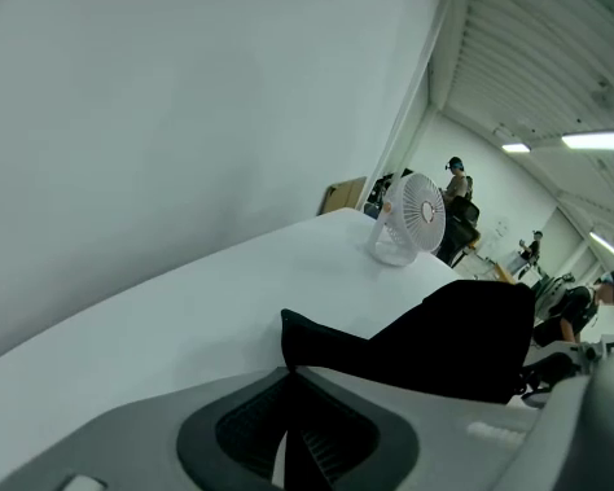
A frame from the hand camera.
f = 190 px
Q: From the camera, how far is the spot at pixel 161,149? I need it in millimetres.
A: 215
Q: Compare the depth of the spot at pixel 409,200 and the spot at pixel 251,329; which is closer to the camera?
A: spot at pixel 251,329
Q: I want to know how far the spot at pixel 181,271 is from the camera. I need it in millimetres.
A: 228
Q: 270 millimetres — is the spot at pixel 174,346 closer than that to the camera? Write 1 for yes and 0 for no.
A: 1
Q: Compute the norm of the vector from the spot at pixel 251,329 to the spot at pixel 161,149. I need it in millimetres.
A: 263
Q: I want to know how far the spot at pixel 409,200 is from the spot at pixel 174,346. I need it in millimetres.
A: 395
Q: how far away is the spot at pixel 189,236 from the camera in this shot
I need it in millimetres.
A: 335
